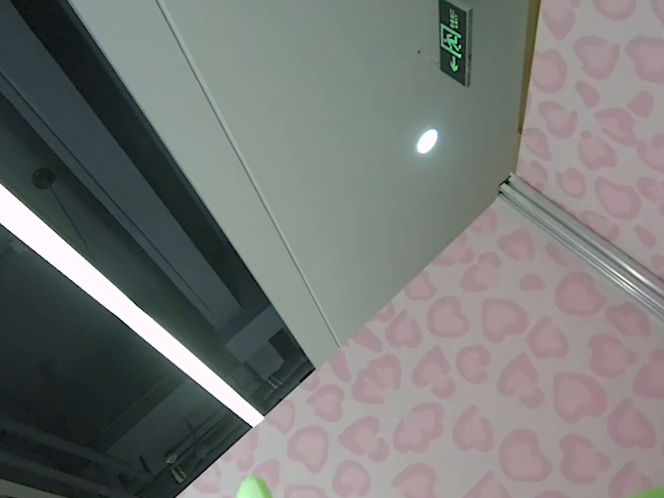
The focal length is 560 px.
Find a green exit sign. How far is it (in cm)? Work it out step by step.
Pixel: (455, 19)
Edges: (454, 5), (456, 82)
Size in pixels = √((456 - 454)² + (82 - 5)²) = 77 px
Real size ≈ 28.8 cm
Depth = focal length × real size / size in pixels = 560 × 28.8 / 77 = 209.5 cm
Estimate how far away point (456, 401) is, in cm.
87.5
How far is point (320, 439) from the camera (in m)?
0.91
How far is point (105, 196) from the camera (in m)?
2.51
